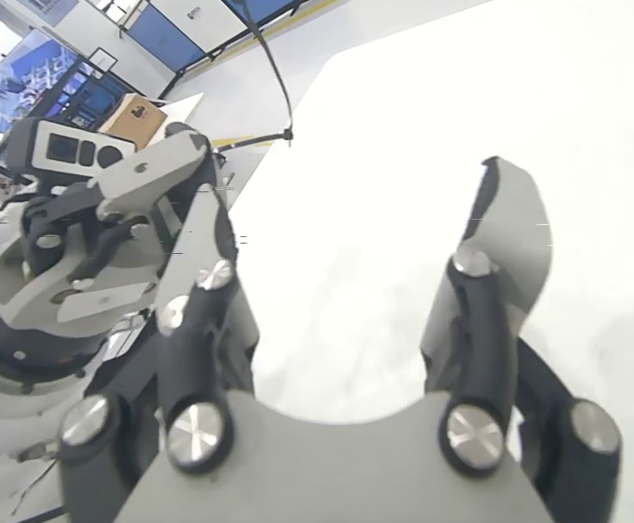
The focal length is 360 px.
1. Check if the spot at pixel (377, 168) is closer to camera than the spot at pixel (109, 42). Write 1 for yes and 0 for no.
1
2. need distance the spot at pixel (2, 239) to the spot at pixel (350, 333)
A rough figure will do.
Approximately 263 millimeters.
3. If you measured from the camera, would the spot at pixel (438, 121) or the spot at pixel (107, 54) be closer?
The spot at pixel (438, 121).
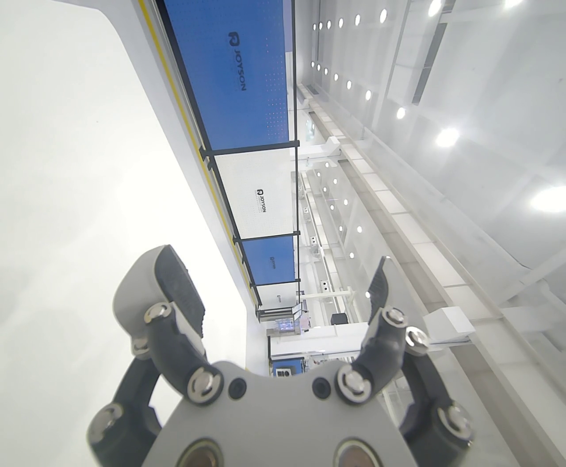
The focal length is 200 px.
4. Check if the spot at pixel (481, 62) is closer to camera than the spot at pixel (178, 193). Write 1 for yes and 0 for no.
0
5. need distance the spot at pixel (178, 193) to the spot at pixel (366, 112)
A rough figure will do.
Approximately 5669 millimeters.
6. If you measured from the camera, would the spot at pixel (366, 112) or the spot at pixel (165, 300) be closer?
The spot at pixel (165, 300).
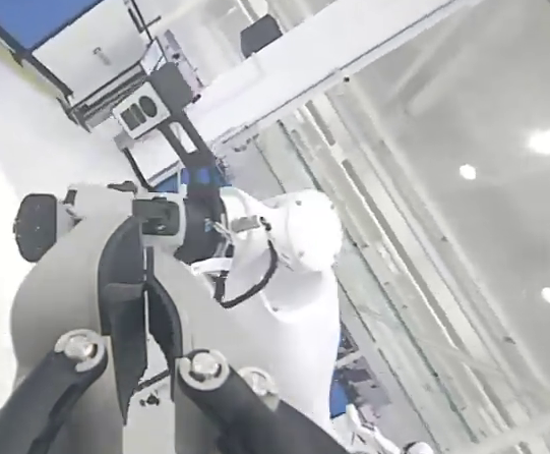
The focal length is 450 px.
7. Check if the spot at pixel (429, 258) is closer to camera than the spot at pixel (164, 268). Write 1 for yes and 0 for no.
0
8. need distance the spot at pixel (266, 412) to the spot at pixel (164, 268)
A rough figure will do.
Approximately 53 millimeters.
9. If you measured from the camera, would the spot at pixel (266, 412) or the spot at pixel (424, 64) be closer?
The spot at pixel (266, 412).
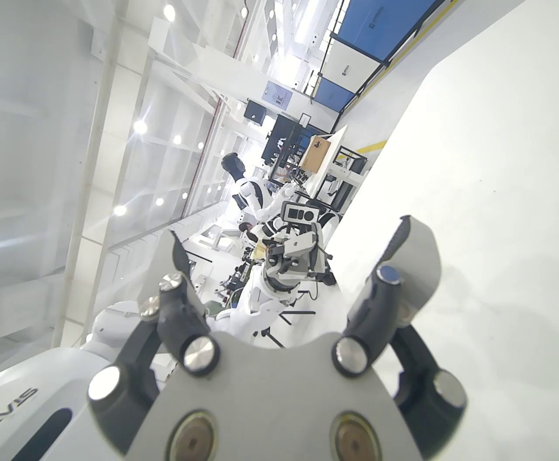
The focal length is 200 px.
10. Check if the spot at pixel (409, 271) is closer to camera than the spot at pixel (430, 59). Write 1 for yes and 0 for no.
1
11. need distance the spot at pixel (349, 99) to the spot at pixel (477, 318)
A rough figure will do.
Approximately 5455 millimeters.
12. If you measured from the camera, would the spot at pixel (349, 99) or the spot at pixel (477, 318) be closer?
The spot at pixel (477, 318).
